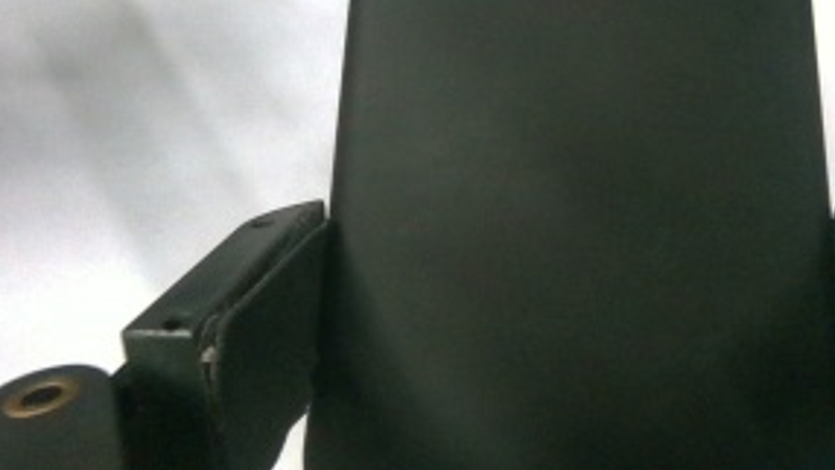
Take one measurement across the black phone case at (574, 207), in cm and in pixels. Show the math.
Real size ≈ 6.8 cm
Opposite edges: (334, 207), (827, 207)
Apparent size = 827 − 334 = 493 px
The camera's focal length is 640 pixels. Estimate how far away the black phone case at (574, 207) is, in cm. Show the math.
Distance from the camera = focal length × real size ÷ apparent size = 640 × 6.8 ÷ 493 = 8.8 cm
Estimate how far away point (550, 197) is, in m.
0.087
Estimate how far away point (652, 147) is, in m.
0.087
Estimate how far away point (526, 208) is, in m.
0.087
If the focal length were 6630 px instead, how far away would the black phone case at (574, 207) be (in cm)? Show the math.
Distance from the camera = focal length × real size ÷ apparent size = 6630 × 6.8 ÷ 493 = 91.4 cm
